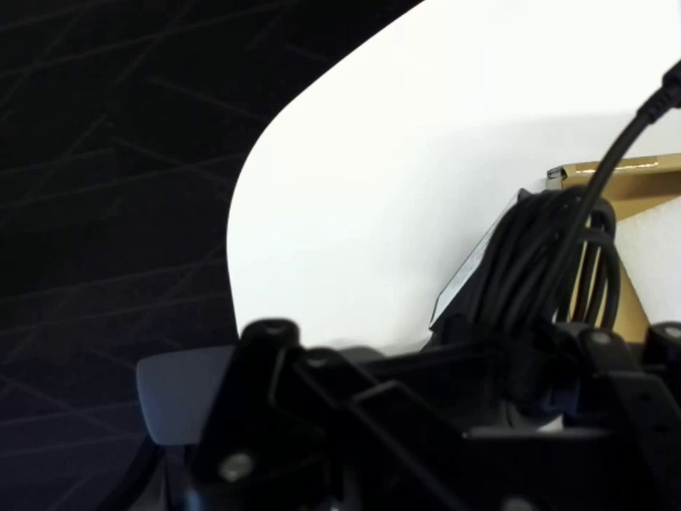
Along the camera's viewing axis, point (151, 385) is 24.1 inches out.
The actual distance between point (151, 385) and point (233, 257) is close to 9.7 inches.
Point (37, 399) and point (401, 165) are 53.3 inches apart.
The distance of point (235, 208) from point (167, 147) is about 35.9 inches.
